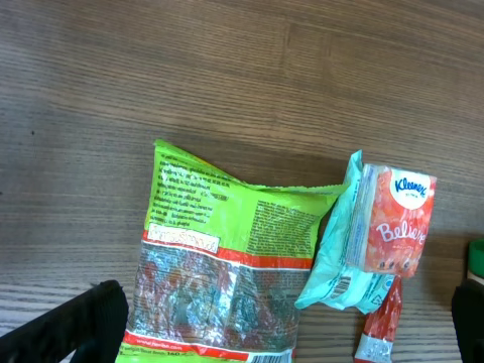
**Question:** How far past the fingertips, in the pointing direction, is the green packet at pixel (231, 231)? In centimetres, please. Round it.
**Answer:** 12 cm along the approach axis.

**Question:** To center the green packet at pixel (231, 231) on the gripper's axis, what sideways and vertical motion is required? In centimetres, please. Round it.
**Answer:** You'd move 4 cm left and 6 cm down.

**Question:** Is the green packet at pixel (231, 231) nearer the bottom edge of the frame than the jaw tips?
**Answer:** No.

